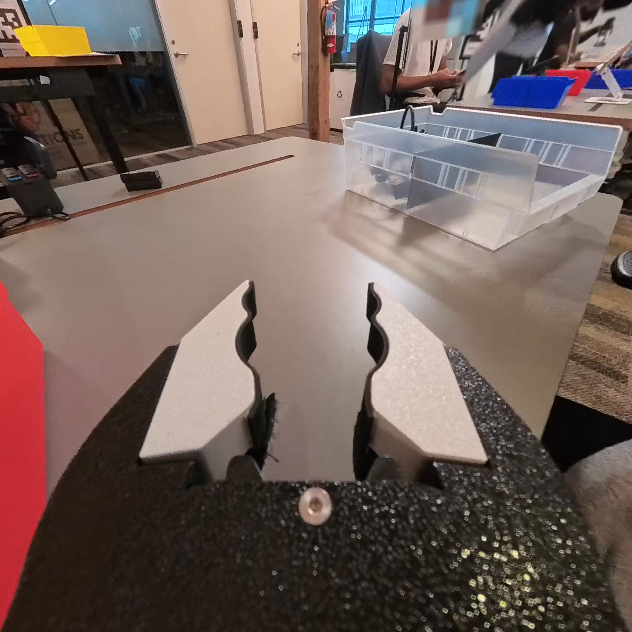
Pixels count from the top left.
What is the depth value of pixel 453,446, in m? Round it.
Maybe 0.06 m.
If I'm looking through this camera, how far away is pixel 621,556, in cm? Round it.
18 cm or so.
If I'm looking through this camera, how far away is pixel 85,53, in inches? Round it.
Close to 53 in.
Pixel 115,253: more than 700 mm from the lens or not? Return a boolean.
false
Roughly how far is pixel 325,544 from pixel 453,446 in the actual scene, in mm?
Estimated: 36 mm.
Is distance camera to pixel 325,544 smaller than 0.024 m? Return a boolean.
false
